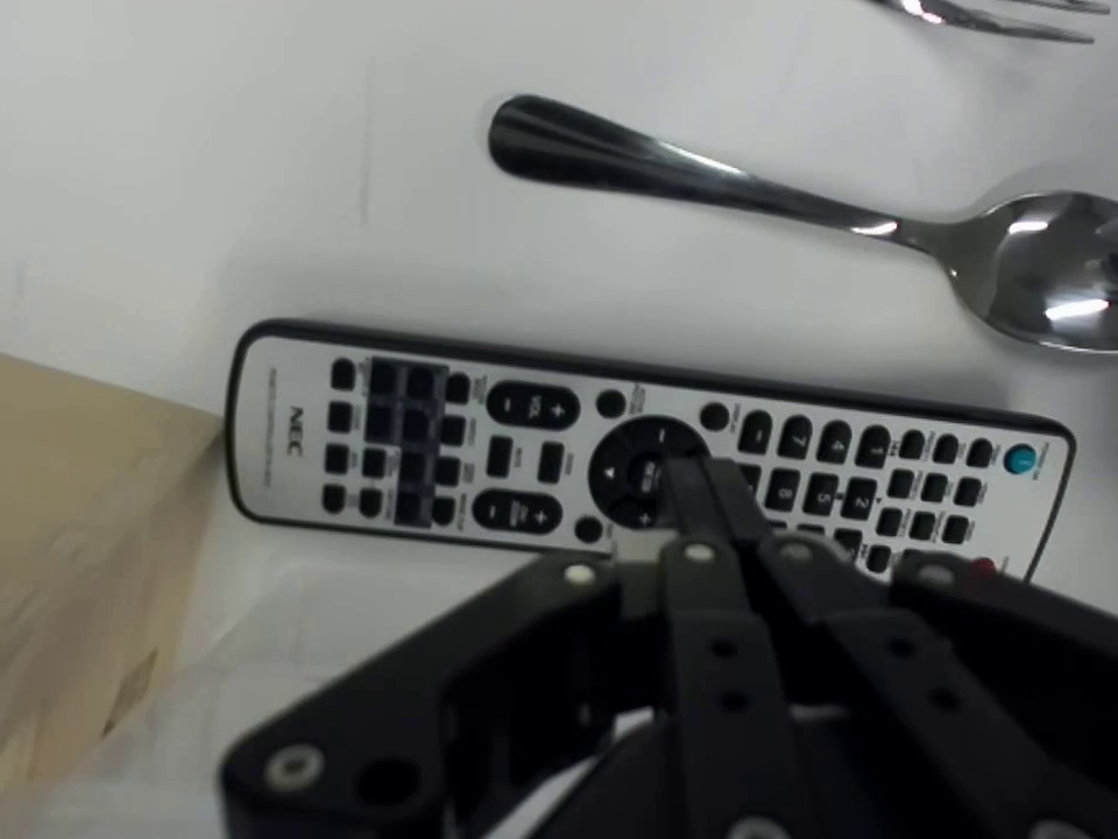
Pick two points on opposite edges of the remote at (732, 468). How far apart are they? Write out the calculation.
True size ≈ 19.7 cm
Edge pixels: (227, 416), (1058, 503)
Size in pixels = √((1058 - 227)² + (503 - 416)²) = 836 px
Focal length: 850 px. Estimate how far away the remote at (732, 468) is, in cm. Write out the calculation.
Distance = focal length × true size / size in pixels = 850 × 19.7 / 836 = 20.0 cm
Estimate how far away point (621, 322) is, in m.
0.207
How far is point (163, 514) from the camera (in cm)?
17.4
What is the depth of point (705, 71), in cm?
18.9
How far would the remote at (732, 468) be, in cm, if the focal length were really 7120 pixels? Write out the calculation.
Distance = focal length × true size / size in pixels = 7120 × 19.7 / 836 = 167.8 cm
